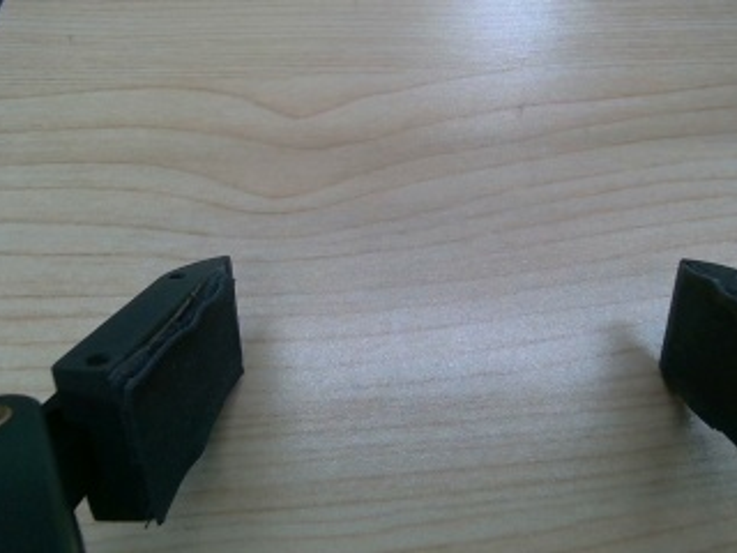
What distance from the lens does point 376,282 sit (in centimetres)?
10.9

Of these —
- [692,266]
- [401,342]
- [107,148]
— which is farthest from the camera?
[107,148]

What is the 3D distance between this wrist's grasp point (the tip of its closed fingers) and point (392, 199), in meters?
0.028

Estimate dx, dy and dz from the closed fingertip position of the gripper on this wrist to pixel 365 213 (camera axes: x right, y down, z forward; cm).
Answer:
(-1.8, -2.1, 0.5)

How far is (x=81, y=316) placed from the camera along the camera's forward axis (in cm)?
10.9

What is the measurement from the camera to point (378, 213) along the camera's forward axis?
11.6 cm

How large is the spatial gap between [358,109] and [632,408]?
0.095 metres

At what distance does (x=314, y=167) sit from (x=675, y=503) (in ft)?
0.338

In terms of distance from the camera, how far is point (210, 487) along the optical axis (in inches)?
3.65

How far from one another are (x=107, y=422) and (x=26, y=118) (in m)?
0.110

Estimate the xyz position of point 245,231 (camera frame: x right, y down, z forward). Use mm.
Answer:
(-28, -10, 116)

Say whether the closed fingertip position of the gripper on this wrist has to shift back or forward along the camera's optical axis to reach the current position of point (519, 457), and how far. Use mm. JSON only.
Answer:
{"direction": "back", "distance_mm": 20}

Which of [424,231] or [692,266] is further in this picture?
[424,231]

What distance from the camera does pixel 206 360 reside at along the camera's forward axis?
79 millimetres

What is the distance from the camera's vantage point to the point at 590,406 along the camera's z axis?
0.094 m

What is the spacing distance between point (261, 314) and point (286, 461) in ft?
0.100

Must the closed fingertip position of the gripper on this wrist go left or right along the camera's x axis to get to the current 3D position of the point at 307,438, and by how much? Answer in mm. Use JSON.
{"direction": "left", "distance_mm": 29}

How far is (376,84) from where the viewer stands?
0.438 ft

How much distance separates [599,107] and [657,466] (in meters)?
0.088

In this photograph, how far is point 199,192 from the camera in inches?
4.78

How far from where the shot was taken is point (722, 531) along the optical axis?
8.4 cm

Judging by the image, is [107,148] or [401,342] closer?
[401,342]

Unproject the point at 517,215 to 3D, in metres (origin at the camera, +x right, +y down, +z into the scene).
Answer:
(0.034, -0.014, 0.114)

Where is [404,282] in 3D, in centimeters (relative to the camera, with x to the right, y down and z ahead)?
(0.8, 0.1, 10.8)

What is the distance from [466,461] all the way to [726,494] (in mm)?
47

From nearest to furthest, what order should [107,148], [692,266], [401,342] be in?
[692,266] < [401,342] < [107,148]

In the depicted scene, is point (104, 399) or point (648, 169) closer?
point (104, 399)
